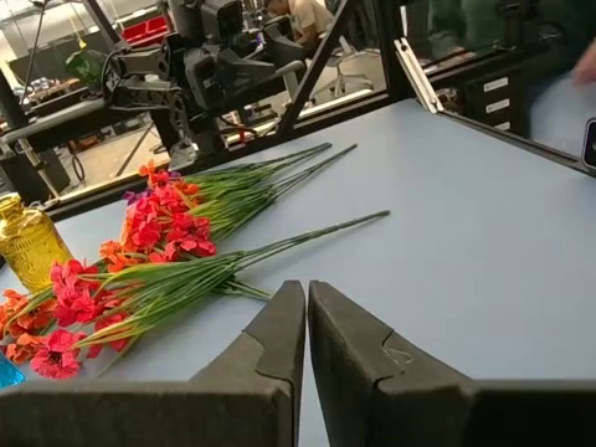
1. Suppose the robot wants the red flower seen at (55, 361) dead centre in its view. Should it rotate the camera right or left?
left
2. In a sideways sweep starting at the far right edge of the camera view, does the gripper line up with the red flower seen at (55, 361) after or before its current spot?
after
